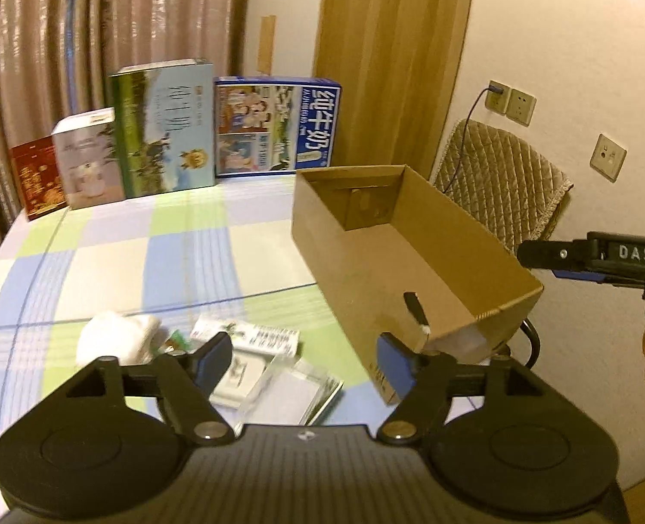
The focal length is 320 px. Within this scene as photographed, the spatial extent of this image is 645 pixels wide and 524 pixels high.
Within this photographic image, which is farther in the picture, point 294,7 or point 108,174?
point 294,7

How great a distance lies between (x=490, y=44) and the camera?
0.707m

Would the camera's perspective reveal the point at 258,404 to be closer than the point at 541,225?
Yes

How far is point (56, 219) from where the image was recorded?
0.498 metres

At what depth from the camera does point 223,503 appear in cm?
4.0

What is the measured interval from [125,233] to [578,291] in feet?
3.475

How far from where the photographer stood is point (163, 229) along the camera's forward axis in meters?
0.531

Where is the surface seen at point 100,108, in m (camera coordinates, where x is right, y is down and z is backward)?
(-0.992, -0.699, -1.077)

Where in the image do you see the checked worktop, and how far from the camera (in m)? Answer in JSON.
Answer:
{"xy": [99, 267], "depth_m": 0.434}

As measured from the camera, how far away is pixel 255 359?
33.6 centimetres

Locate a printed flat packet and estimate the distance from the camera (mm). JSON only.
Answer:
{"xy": [249, 334], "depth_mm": 365}

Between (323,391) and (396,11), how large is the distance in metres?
0.893

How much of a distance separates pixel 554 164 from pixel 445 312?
57.2 cm

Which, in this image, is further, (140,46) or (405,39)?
(140,46)

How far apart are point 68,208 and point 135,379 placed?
0.684 metres

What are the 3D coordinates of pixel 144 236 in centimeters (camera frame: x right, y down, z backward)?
(-31.3, -4.5, -50.6)

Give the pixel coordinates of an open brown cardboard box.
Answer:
[370, 262]

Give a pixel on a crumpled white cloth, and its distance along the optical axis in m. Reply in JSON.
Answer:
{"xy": [113, 334], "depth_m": 0.302}

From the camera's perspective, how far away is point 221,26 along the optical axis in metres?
1.115

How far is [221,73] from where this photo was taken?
1266mm

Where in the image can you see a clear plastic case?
(288, 388)

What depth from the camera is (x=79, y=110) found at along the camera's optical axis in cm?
101.1
